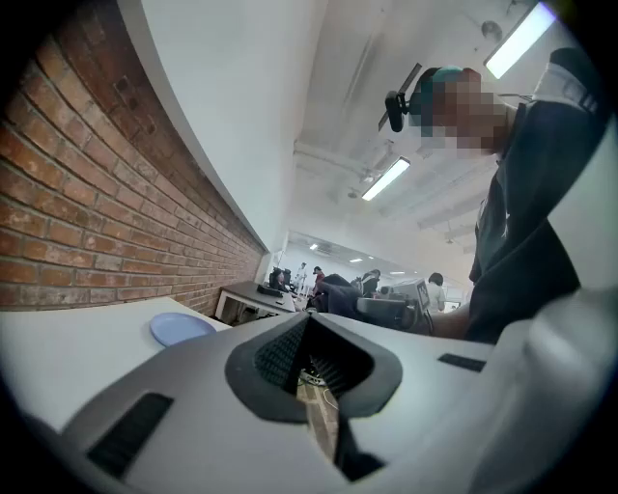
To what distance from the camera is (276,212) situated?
2.424 metres

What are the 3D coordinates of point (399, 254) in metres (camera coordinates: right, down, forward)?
(2.494, 0.286, 3.647)

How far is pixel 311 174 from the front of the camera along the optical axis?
295.8 centimetres

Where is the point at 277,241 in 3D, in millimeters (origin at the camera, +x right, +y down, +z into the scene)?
(-783, -56, 3632)

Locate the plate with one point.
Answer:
(181,329)

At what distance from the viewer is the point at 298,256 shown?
423.7 centimetres

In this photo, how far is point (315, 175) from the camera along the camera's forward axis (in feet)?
9.684

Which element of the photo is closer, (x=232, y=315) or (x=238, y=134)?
(x=238, y=134)

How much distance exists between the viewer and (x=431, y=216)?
3025 millimetres

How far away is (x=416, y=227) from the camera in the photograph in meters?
3.627

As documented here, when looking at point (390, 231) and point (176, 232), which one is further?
point (390, 231)

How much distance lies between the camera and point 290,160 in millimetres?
2082

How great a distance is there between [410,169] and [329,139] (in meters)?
1.532

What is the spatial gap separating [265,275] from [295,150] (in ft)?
8.475

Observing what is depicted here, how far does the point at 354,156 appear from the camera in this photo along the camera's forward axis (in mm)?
2138

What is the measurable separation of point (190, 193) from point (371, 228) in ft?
12.347

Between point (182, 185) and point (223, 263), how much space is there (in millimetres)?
926

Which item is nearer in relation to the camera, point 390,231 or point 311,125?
point 311,125
